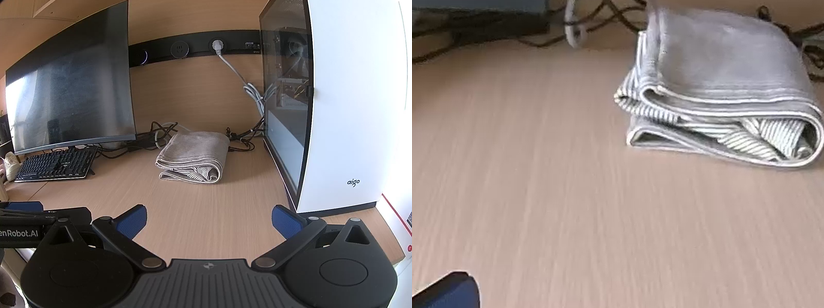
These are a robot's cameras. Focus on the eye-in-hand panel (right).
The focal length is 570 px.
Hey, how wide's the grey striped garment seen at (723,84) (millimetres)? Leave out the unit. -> 151
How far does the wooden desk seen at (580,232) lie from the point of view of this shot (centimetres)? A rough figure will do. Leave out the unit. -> 36
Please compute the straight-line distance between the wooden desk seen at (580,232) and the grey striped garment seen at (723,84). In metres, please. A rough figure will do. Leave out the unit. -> 0.17
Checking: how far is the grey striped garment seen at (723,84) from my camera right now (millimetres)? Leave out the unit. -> 443
